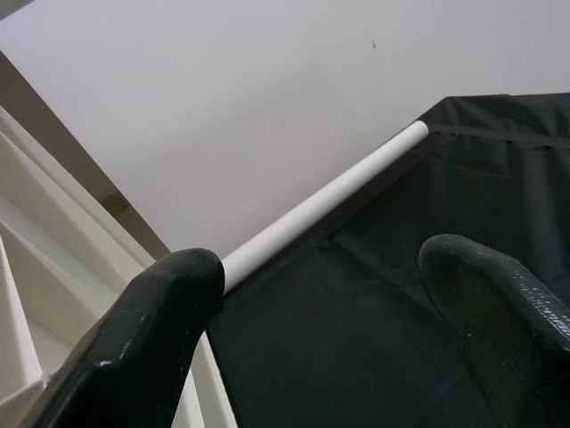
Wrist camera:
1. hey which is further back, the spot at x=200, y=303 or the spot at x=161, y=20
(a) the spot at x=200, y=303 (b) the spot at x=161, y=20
(b)
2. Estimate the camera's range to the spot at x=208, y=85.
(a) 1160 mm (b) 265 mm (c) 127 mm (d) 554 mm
(d)
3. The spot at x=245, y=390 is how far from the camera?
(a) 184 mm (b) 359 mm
(b)
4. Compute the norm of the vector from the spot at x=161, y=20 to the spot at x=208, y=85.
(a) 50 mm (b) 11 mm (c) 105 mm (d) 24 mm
(c)
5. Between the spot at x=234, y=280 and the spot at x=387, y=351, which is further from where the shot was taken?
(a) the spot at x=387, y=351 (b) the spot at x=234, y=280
(b)
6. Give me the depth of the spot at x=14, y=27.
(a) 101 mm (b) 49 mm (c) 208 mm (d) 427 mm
(d)
